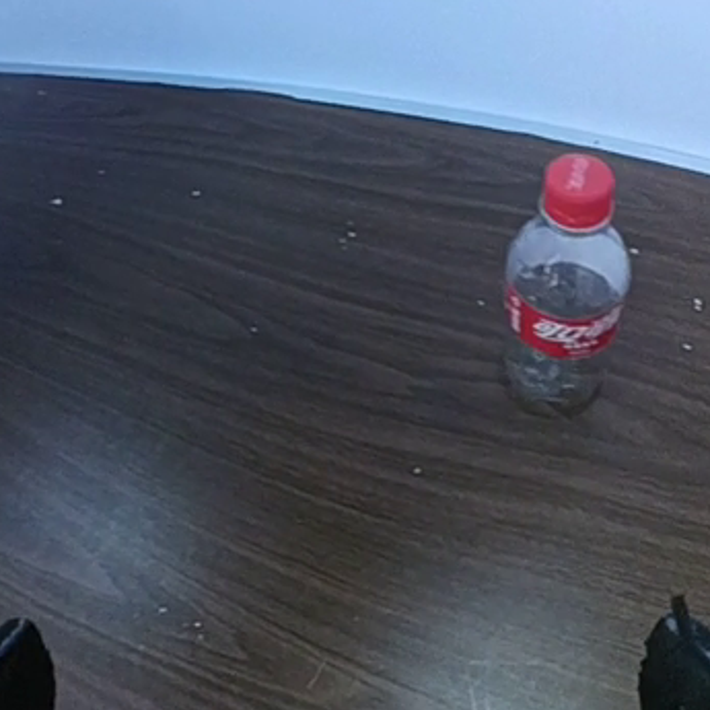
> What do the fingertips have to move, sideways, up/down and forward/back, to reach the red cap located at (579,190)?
9.8 centimeters to the right, 1.8 centimeters up, 20.8 centimeters forward
